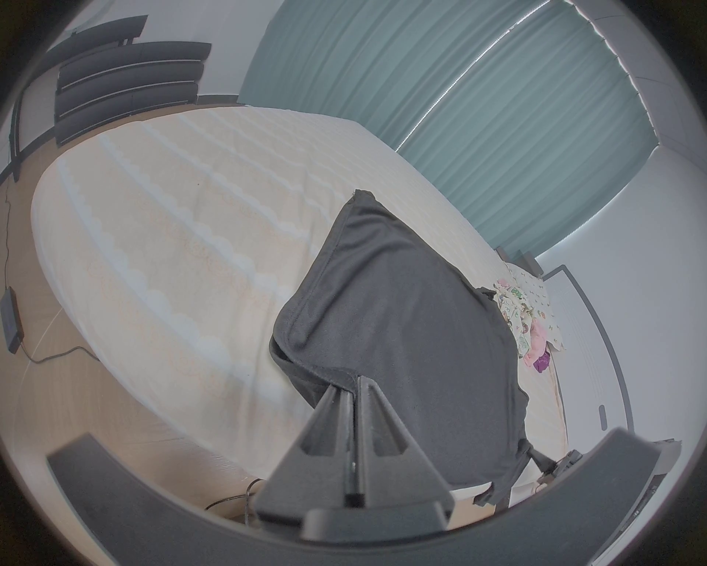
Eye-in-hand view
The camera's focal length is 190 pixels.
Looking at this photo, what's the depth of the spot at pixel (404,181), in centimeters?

approx. 68.9 centimeters

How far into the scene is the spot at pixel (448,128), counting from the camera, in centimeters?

approx. 110.5 centimeters

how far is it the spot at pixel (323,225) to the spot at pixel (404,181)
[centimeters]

approx. 59.0 centimeters

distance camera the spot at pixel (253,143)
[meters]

approx. 0.278 meters

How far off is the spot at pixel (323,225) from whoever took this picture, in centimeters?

approx. 26.1 centimeters

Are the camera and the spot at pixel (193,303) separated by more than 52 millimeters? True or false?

true

